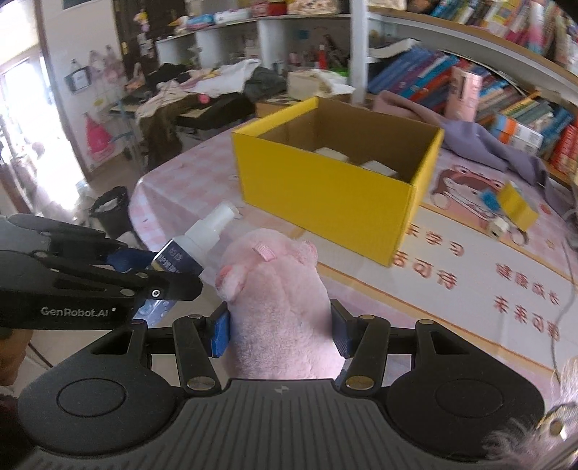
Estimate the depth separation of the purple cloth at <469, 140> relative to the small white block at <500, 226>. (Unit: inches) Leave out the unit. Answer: 6.4
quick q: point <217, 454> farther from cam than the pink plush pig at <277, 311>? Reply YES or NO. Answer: NO.
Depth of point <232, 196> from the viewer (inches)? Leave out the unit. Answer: 16.7
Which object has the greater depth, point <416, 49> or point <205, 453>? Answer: point <416, 49>
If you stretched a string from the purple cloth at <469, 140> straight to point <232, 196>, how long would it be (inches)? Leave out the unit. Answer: 21.0
